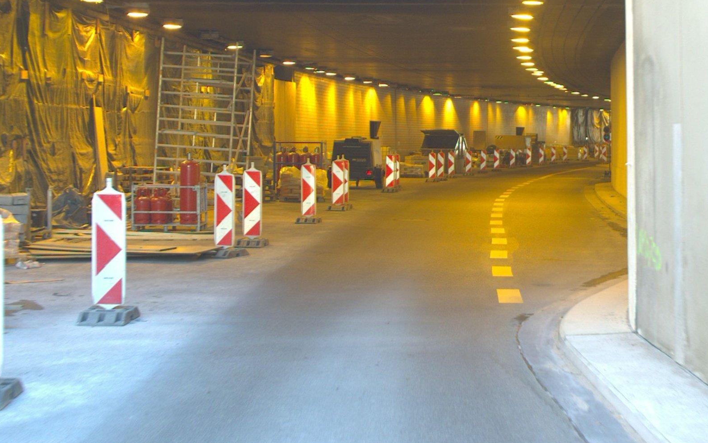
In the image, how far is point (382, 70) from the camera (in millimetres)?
63304

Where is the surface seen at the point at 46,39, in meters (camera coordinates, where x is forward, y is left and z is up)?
(27.73, 5.55, 3.26)

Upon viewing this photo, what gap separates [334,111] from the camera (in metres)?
62.9

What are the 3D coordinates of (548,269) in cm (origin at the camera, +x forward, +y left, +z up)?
(2025, -257, -62)

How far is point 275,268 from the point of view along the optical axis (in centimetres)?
1986

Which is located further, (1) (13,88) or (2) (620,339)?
(1) (13,88)

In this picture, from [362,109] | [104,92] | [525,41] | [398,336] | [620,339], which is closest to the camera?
[620,339]

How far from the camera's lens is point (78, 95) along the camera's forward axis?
29.7 m

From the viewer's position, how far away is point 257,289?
1722 cm

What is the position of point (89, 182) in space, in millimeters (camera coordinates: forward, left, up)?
(30161, 5191, 769)

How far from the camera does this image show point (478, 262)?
2130 cm

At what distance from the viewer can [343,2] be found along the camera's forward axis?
31.3 metres

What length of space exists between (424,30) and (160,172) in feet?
29.6

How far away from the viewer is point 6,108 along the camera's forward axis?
25.4 m

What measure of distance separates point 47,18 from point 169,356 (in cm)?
1669

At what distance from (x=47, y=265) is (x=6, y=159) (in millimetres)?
5822

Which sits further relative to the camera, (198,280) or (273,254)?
(273,254)

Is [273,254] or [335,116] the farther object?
[335,116]

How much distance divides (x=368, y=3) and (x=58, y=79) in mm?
6886

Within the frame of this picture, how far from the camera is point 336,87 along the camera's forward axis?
6325 centimetres

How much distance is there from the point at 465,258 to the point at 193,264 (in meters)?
3.97

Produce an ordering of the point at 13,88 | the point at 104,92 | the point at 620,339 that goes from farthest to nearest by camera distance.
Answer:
1. the point at 104,92
2. the point at 13,88
3. the point at 620,339

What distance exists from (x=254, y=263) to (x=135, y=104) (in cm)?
1470
